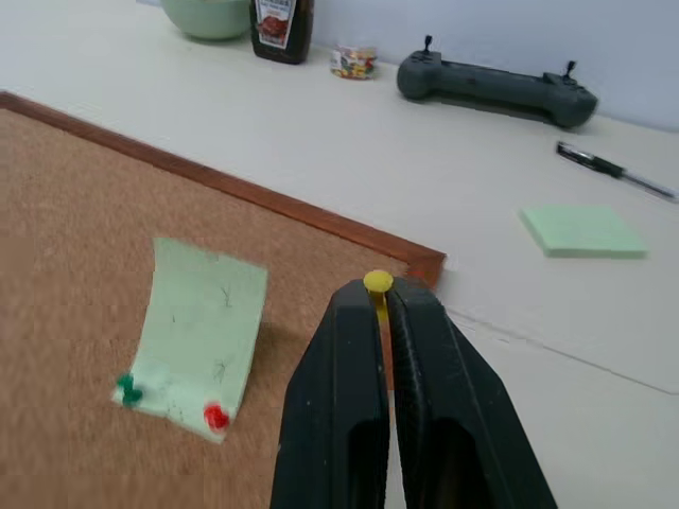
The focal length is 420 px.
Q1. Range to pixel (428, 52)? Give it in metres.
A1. ~0.476 m.

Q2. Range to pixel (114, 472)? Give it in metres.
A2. ~0.150 m.

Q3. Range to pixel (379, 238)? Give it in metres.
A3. ~0.259 m.

